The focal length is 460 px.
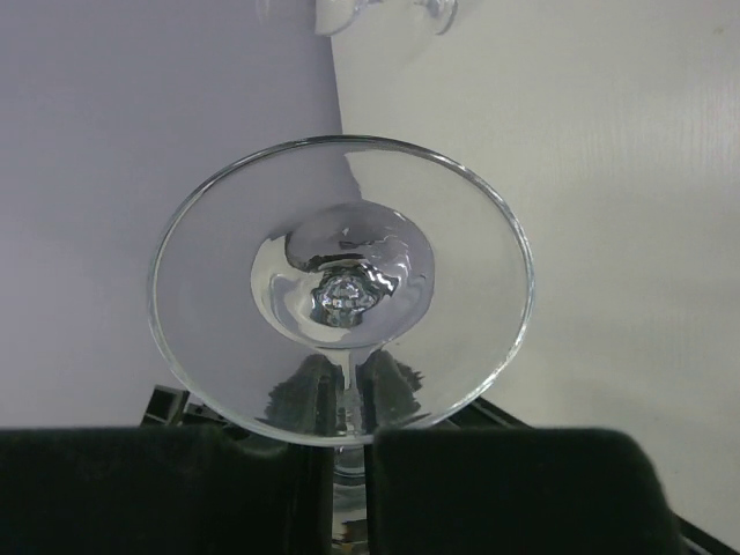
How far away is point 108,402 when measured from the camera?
2.792 ft

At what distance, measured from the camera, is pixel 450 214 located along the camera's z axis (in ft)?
0.480

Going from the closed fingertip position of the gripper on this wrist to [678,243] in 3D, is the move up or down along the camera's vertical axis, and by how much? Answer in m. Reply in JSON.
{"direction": "up", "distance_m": 0.043}

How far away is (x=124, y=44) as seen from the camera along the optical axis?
0.796 meters

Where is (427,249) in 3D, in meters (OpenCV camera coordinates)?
(0.018, -0.010, 0.148)

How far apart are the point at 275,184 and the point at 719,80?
26.5 centimetres

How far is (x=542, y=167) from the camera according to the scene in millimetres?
394

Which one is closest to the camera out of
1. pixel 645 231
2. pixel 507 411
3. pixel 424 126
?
pixel 645 231

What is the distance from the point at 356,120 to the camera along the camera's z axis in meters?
0.804

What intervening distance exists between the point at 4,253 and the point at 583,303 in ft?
2.947

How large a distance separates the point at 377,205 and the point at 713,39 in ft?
0.799

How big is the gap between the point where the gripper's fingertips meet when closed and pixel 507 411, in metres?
0.413

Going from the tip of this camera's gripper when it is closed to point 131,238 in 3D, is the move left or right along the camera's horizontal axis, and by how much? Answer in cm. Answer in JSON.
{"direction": "left", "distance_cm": 44.2}

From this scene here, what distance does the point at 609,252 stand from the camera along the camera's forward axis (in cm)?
34.3

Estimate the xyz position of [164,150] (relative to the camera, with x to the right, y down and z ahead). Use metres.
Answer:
(-0.387, -0.240, 0.838)

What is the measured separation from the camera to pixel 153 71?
81.6 cm

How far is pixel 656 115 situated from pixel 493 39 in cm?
19.5

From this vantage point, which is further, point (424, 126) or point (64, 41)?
point (64, 41)

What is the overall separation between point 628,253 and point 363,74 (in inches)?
21.96

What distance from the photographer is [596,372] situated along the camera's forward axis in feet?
1.231

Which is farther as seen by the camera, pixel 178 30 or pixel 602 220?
pixel 178 30

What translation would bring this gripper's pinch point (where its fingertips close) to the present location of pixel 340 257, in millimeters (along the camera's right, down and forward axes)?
(-5, -27, 1)

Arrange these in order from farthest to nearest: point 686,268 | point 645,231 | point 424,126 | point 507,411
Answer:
point 424,126, point 507,411, point 645,231, point 686,268

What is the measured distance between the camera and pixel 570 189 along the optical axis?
36.9cm

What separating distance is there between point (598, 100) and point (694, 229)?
0.387 ft

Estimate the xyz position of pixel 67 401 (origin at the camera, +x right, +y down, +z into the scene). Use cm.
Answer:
(-56.2, 22.4, 82.5)

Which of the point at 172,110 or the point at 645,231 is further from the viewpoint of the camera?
the point at 172,110
